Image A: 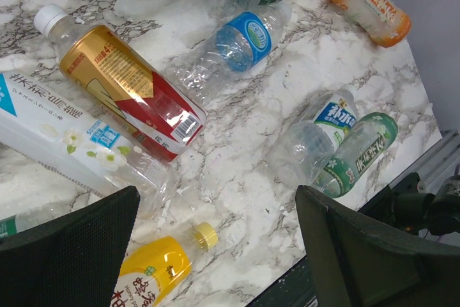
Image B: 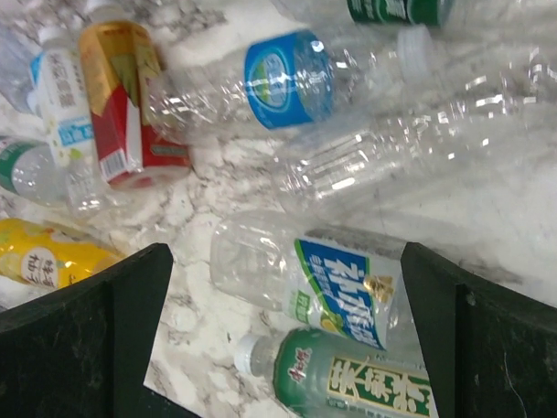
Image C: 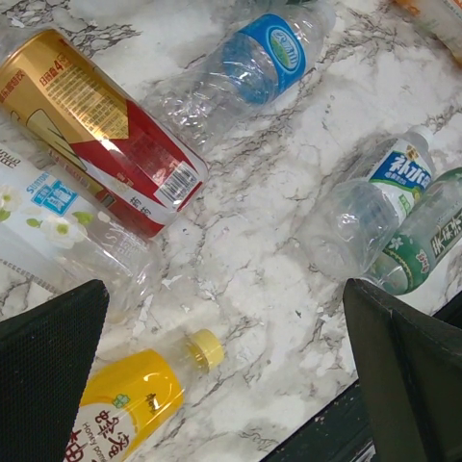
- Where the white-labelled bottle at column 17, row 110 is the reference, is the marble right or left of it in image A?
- right
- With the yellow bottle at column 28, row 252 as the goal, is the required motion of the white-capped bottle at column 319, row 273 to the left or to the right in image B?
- left
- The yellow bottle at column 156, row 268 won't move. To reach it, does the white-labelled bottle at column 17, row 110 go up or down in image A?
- down
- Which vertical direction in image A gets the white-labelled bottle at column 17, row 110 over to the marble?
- up
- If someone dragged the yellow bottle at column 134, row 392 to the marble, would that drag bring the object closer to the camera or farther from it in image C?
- farther
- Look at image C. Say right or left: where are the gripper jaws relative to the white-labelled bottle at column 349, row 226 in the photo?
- left
